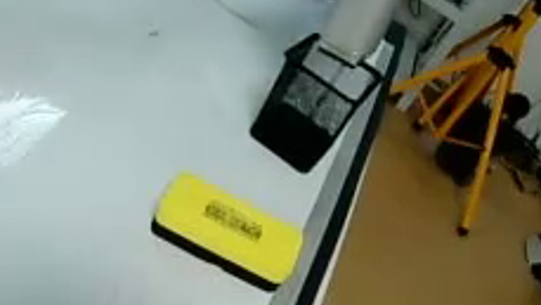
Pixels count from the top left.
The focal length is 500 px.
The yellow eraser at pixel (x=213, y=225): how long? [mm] 111 millimetres
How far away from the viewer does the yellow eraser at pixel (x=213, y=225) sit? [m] 0.366 metres
